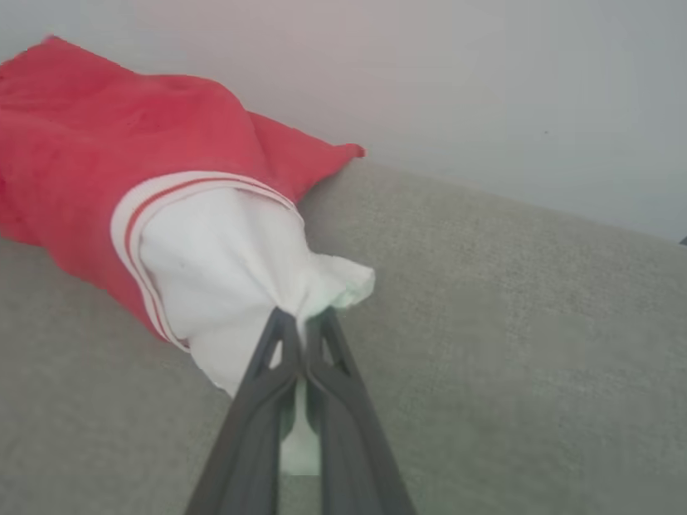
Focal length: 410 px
depth reading for pixel (69, 461) (cm)	18
more distant of pixel (520, 13) / pixel (398, 124)	pixel (398, 124)
lens-to-pixel (346, 193) distance (cm)	29
